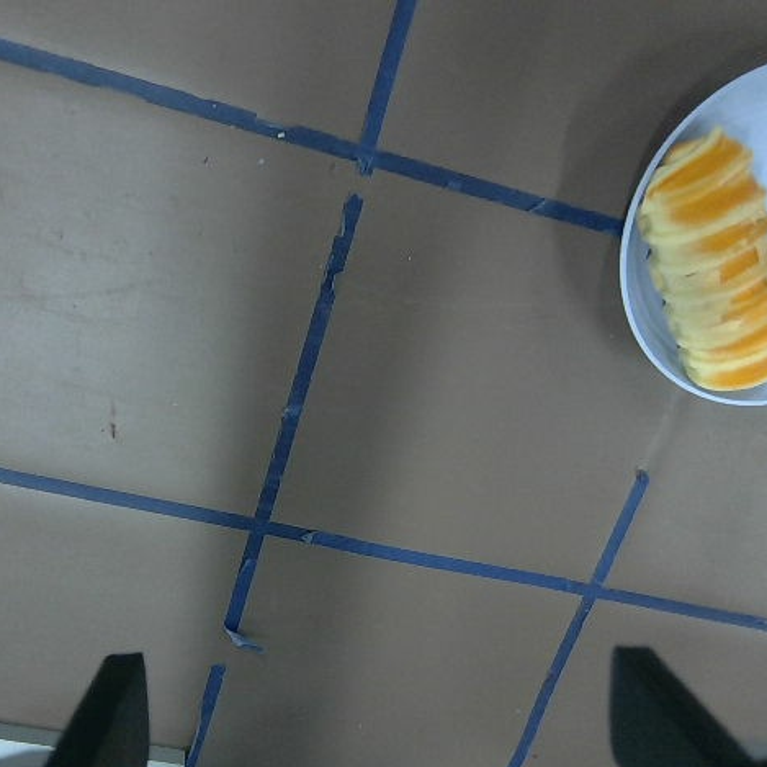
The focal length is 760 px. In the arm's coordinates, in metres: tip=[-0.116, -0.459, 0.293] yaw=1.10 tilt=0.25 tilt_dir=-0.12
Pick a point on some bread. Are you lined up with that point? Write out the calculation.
Bread: at (707, 221)
Spot straight below the gripper: (288, 321)
Offset right in the picture ≈ 0.220 m
Offset up in the picture ≈ 0.057 m
Picture right, in the arm's axes = (cos(yaw), sin(yaw)) = (cos(1.10), sin(1.10)) = (0.454, 0.891)
Picture up, in the arm's axes = (-sin(yaw), cos(yaw)) = (-0.891, 0.454)
Move = offset right · picture right + offset up · picture up = 0.220 · (0.454, 0.891) + 0.057 · (-0.891, 0.454) = (0.049, 0.222) m
New position = tip + move = (-0.116, -0.459) + (0.049, 0.222) = (-0.067, -0.237) m
Distance to move = √(0.049² + 0.222²) = 0.227 m
Lined up (within 0.02 m)? 0.227 ≥ 0.02, so no
